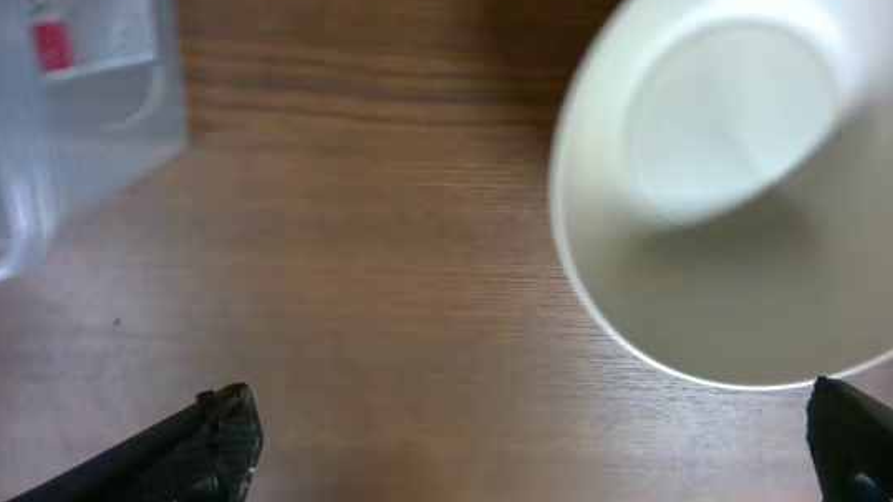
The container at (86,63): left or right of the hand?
Left.

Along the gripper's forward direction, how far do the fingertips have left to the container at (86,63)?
0.083 m.

